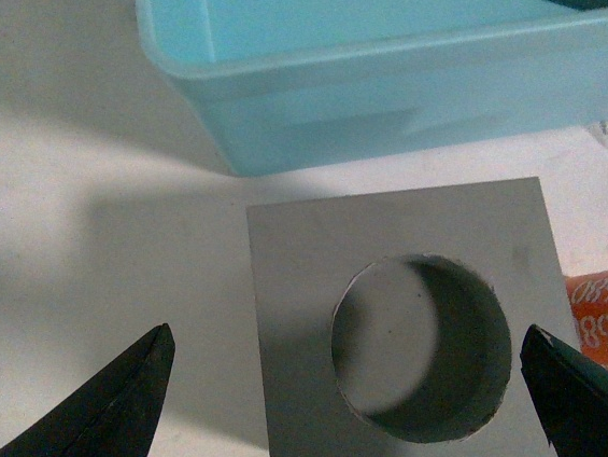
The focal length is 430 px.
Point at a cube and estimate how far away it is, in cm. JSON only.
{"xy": [312, 288], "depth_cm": 11.9}
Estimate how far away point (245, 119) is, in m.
0.138
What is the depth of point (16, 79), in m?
0.217
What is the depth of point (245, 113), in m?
0.133
